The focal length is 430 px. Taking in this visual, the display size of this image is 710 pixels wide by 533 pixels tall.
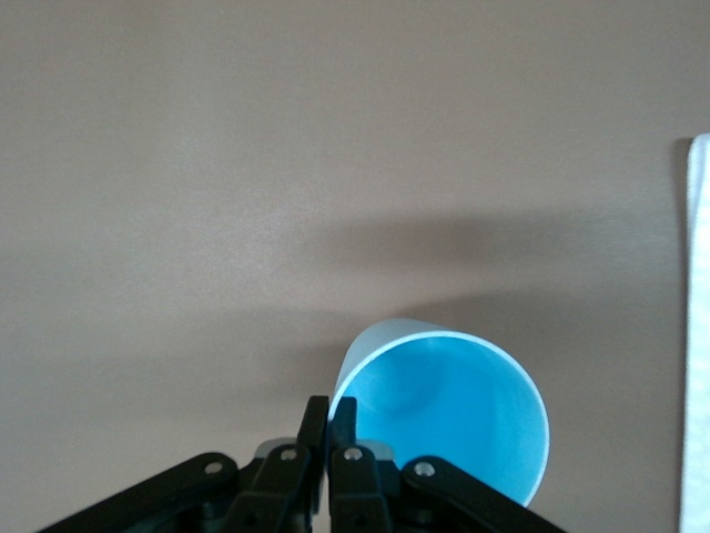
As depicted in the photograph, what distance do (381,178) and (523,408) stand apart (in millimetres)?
148

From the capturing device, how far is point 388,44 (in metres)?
0.251

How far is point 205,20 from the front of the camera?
9.92 inches

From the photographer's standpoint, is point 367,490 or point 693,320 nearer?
point 367,490

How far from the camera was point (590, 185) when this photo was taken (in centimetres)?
25.3

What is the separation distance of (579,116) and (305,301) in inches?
7.71

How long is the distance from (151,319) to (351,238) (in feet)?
0.434

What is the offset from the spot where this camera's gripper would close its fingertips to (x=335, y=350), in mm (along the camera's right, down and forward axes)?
(-4, -14, 97)

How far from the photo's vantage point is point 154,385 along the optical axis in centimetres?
26.5

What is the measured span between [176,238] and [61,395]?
12.4 centimetres

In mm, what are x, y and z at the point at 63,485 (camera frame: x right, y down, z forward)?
(-187, 136, 270)

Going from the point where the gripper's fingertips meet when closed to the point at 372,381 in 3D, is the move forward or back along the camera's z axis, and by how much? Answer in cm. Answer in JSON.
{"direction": "forward", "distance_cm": 7.9}

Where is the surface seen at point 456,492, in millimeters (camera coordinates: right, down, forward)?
(23, 52, 101)

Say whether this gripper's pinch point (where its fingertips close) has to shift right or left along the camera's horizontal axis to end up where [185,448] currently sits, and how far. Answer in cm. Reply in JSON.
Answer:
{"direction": "left", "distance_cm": 9.8}

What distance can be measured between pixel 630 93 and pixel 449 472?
9.83 inches

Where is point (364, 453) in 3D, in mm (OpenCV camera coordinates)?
(2, 51, 119)

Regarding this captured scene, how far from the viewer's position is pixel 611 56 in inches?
9.78

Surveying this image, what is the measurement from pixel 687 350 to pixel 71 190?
385mm

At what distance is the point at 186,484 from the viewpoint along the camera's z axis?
0.103 m

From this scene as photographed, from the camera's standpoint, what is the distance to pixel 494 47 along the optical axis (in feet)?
0.819

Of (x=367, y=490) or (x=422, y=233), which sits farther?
(x=422, y=233)

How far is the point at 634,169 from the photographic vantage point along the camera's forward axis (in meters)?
0.252

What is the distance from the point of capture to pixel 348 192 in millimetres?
256

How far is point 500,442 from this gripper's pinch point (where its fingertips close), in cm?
7.2
